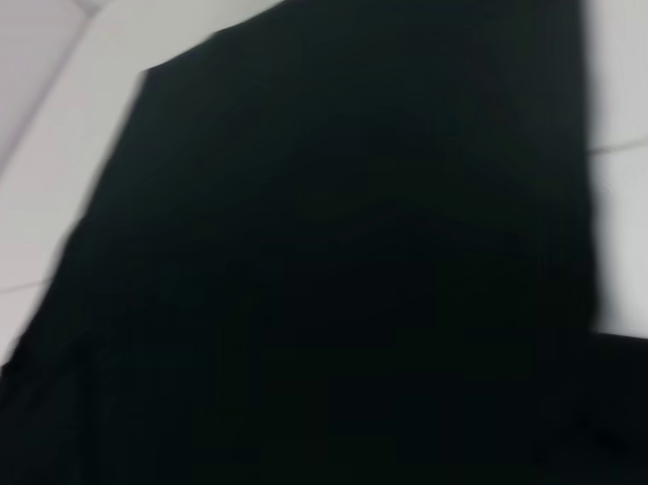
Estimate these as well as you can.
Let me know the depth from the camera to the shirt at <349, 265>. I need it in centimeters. roughly 41.3 cm
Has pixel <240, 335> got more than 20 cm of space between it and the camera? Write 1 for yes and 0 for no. 1
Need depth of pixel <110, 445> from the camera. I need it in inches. roughly 17.6 in
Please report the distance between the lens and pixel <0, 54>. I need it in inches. roughly 37.3 in
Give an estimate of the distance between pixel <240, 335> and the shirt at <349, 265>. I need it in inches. roughly 3.6 in
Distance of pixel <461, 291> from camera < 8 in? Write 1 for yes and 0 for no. 0
